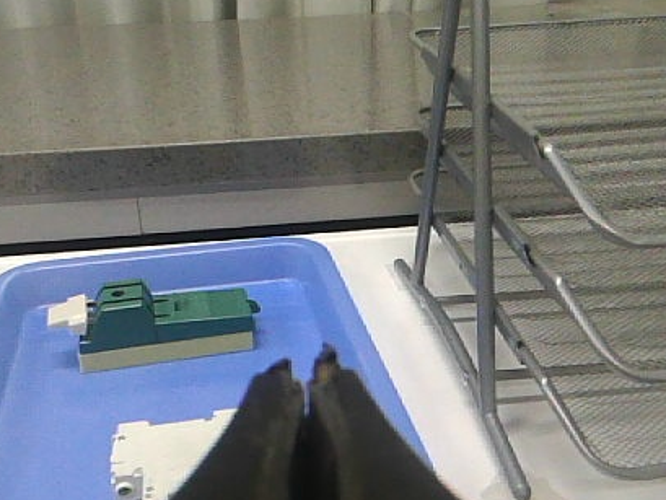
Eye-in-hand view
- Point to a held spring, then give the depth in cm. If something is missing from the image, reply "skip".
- skip
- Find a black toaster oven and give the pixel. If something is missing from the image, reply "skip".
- skip
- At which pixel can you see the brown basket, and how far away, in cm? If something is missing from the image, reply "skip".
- skip
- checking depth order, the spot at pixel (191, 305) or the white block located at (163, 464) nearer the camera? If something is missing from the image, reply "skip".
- the white block located at (163, 464)
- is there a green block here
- yes
